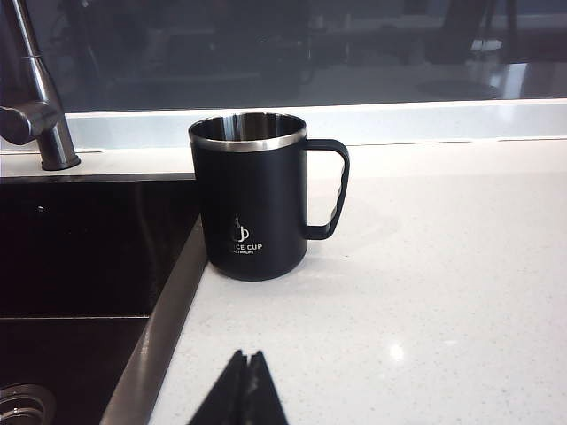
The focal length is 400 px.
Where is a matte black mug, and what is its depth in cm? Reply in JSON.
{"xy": [249, 155], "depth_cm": 25.5}
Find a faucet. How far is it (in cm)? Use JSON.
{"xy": [38, 119], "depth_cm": 48.9}
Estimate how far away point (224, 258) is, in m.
0.29
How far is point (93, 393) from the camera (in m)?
0.21
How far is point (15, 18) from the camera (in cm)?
47.8
